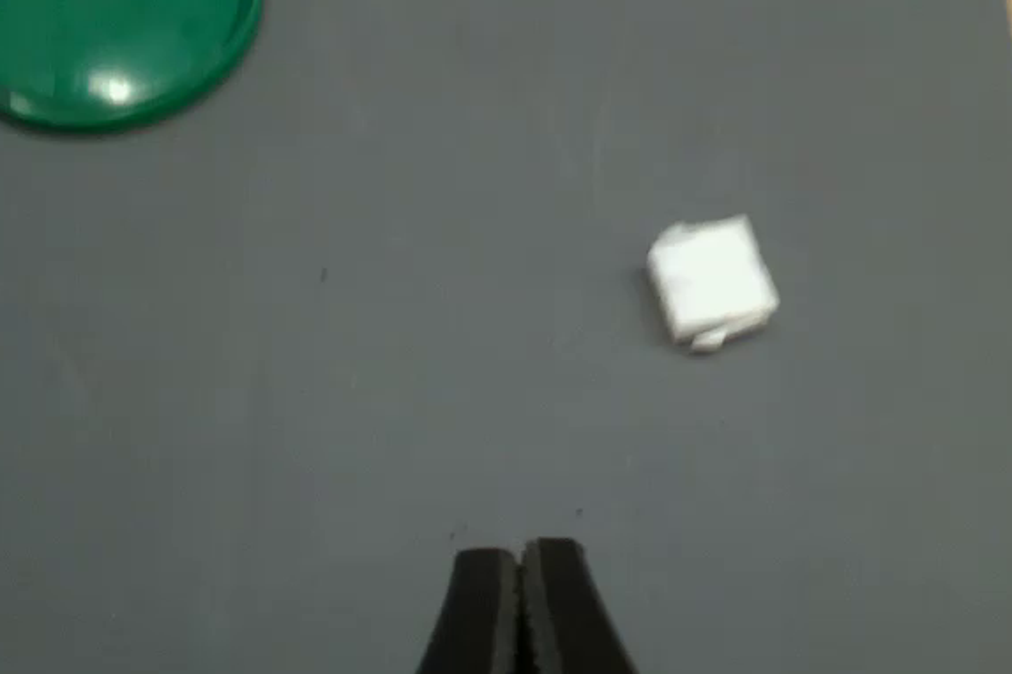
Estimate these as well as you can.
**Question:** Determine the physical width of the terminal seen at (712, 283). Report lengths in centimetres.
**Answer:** About 2.6 centimetres across.

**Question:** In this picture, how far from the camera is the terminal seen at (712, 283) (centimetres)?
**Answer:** Roughly 25.5 centimetres.

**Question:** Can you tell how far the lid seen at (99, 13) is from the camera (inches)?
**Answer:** Approximately 11.5 inches.

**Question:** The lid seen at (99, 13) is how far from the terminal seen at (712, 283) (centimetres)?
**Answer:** ~17.9 centimetres

